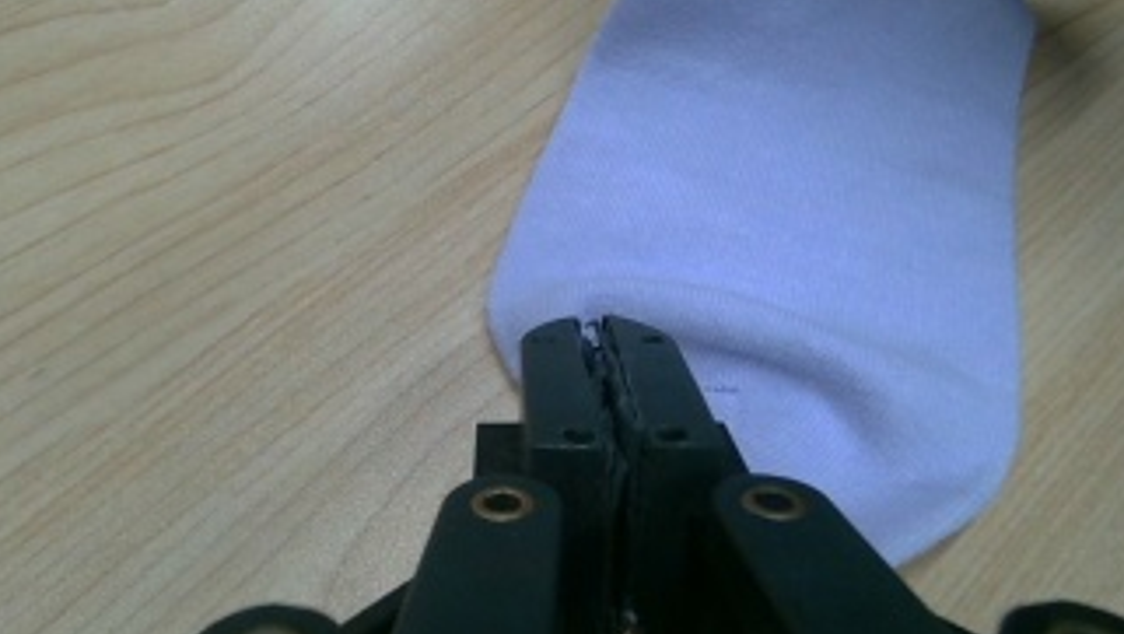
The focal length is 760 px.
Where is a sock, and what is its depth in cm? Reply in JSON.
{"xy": [765, 208], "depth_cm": 11.8}
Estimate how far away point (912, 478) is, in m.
0.11
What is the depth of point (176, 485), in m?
0.11
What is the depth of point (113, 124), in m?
0.14
